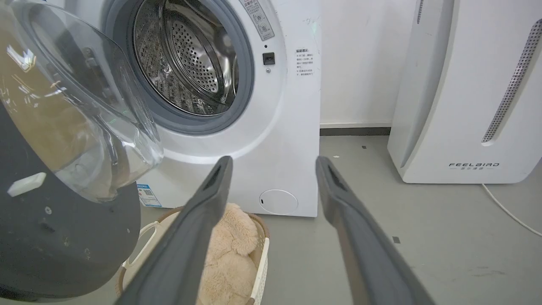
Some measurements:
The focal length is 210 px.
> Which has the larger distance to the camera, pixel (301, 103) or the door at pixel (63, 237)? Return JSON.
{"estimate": "pixel (301, 103)"}
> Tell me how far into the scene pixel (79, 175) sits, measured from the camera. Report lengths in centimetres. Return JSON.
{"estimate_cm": 20.7}
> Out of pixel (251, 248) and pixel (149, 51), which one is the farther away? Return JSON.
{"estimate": "pixel (149, 51)"}
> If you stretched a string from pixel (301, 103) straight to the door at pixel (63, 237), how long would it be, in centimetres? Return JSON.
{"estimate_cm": 38.6}
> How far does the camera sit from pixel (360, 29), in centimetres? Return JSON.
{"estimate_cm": 73.3}
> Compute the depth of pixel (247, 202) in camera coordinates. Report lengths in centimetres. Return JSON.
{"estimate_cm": 62.7}
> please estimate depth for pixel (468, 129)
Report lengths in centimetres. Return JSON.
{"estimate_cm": 54.6}
